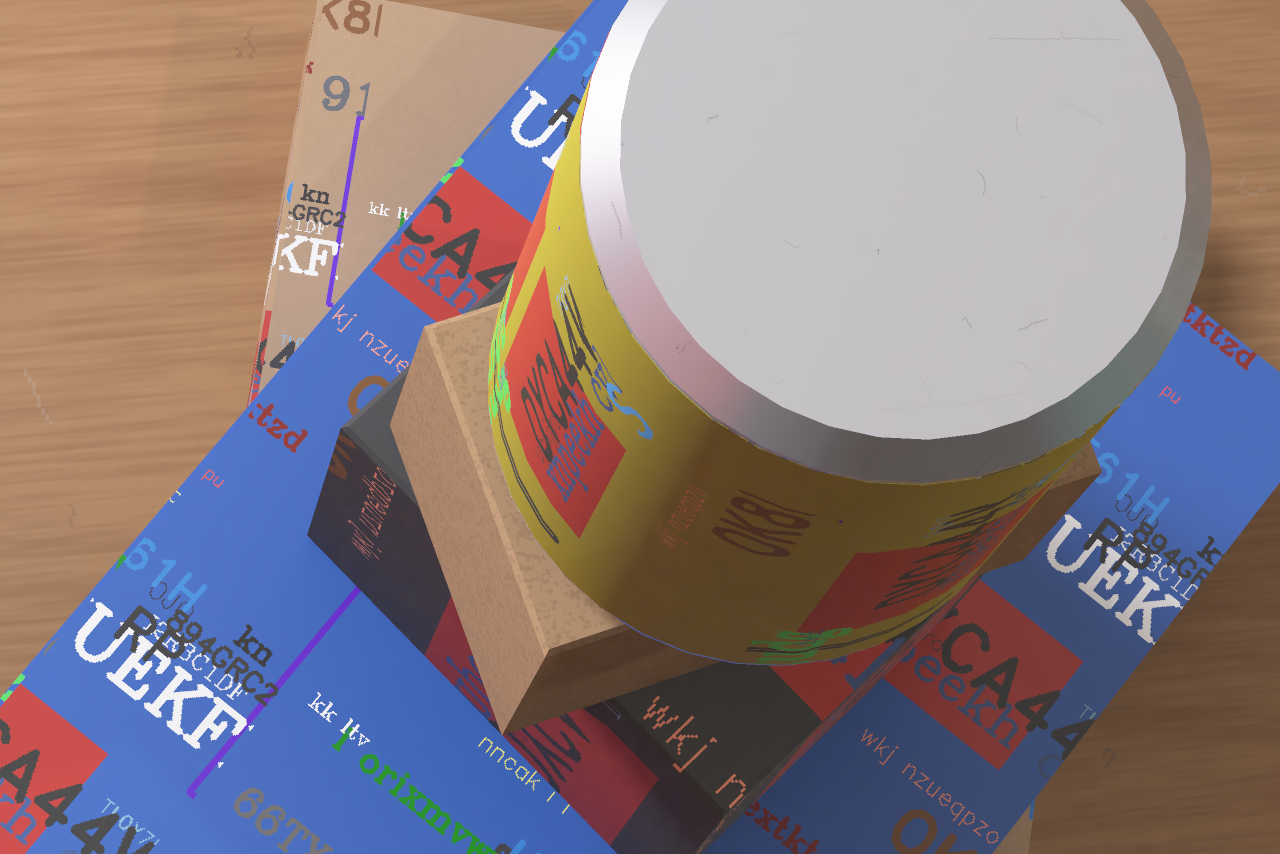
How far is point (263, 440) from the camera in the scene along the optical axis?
0.837 metres

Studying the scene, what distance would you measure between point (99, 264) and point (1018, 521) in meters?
0.263

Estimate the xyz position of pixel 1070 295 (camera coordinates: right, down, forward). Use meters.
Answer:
(0.049, -0.015, 0.612)

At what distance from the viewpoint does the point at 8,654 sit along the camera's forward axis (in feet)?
2.862

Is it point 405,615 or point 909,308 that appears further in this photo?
point 405,615

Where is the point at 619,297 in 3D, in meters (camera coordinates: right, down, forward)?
(-0.002, -0.015, 0.609)

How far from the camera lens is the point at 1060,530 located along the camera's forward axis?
2.791 feet

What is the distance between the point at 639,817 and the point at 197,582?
82 mm

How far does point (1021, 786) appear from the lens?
83.9cm

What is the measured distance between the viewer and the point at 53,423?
883mm

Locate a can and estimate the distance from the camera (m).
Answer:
(838, 302), 0.608 m

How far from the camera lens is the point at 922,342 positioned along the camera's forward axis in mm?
608

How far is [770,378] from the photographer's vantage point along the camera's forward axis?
0.605 meters

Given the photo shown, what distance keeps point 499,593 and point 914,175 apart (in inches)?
5.23

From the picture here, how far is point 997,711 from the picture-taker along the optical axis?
2.762 feet

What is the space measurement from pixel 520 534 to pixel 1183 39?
25.5cm

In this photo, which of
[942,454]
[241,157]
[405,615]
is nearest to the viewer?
[942,454]

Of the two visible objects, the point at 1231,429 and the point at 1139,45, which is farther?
the point at 1231,429
